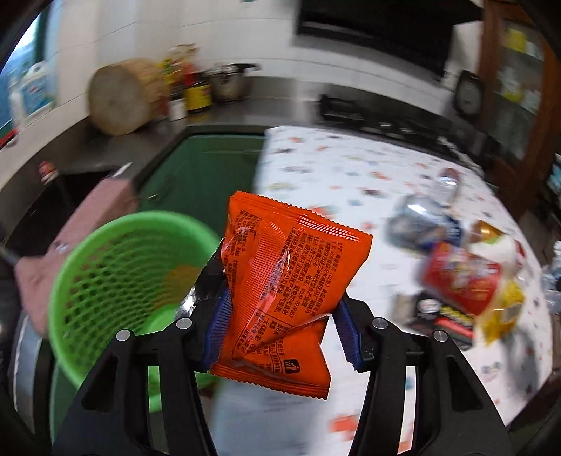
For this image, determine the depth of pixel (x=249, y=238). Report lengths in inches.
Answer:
~3.9 inches
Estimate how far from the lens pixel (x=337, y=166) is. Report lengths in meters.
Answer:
~0.448 meters
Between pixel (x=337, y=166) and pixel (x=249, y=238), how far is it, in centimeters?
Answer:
~39.8 centimeters
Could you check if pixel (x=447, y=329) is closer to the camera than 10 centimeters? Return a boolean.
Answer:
false
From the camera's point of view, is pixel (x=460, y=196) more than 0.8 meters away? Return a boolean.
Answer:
false
